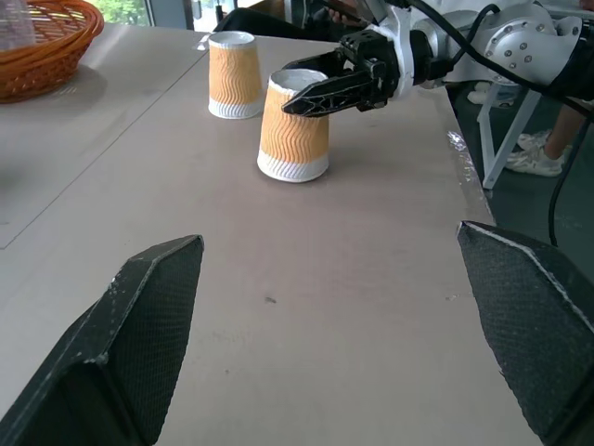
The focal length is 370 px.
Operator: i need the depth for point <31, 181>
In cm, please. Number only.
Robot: 35.2
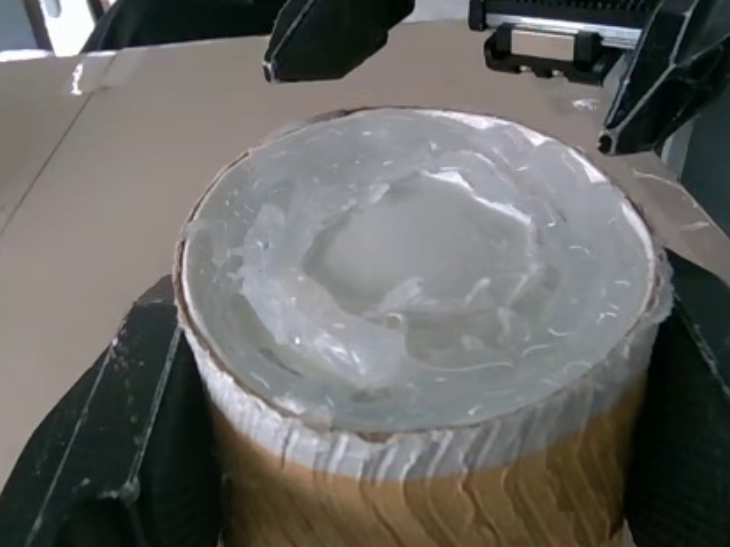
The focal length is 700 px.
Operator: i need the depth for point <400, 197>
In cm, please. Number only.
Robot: 8.5
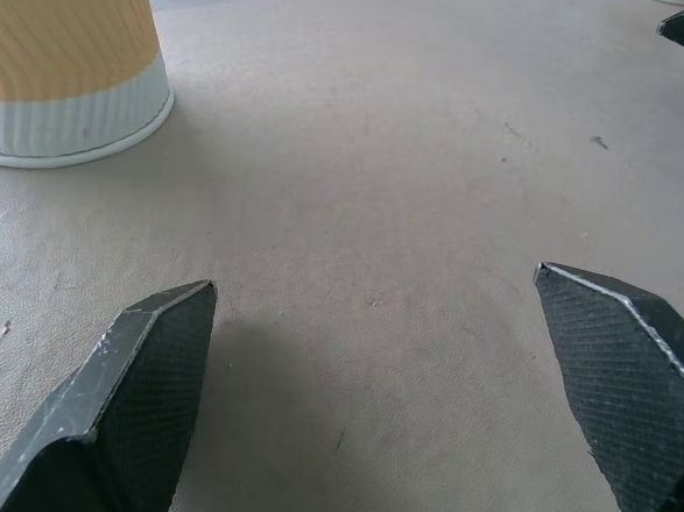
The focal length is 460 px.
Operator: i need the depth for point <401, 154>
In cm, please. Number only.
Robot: 16.1
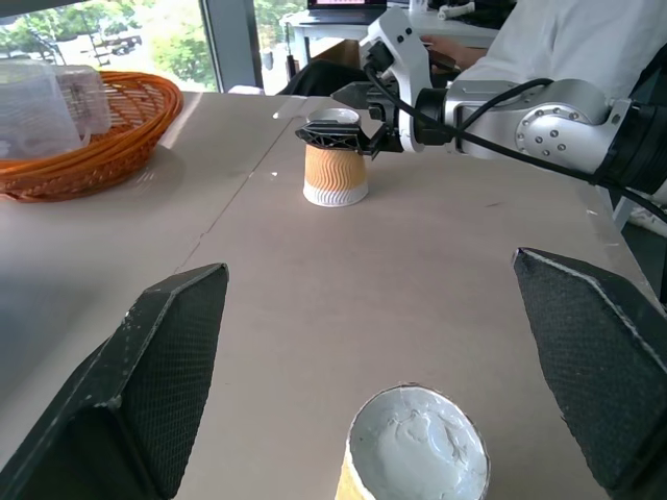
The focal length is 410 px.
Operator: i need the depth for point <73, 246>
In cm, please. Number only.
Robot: 39.4
